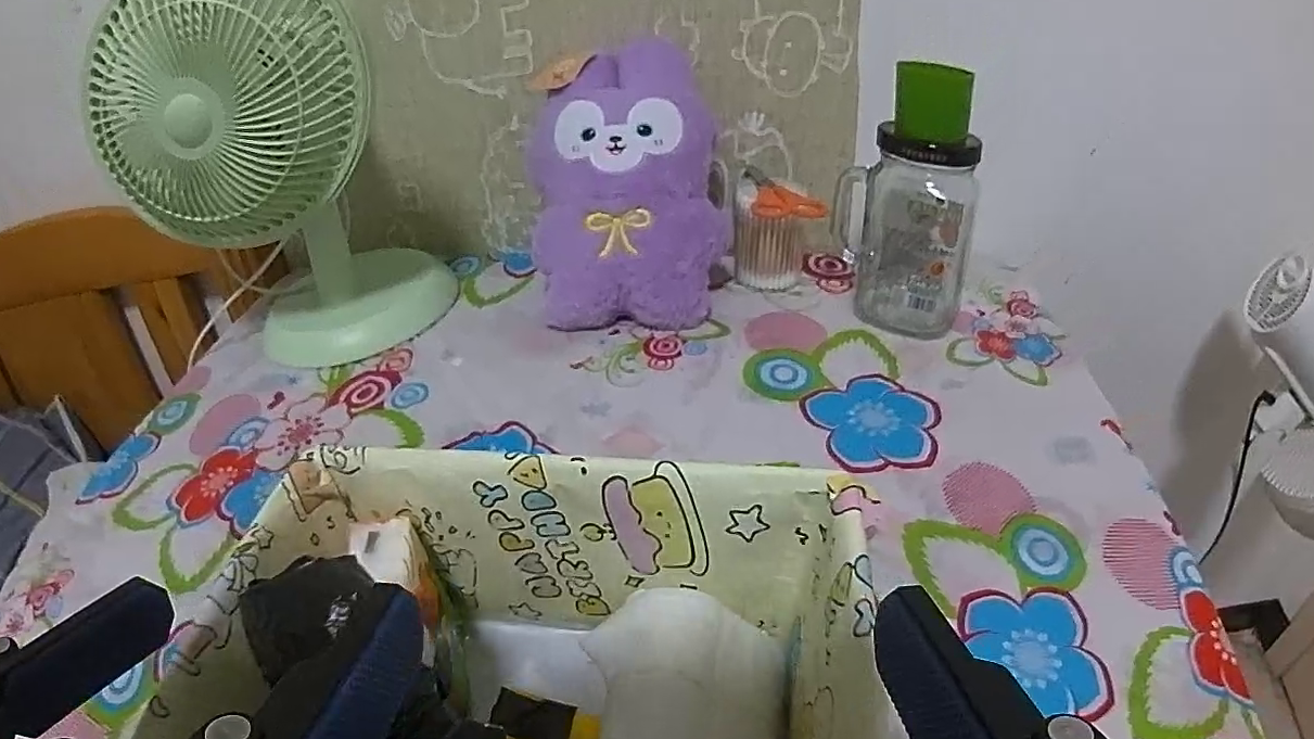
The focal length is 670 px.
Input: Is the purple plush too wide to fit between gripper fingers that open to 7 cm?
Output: Yes
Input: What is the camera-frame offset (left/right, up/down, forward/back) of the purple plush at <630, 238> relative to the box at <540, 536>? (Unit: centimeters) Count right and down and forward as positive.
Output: (2.6, -16.0, 20.8)
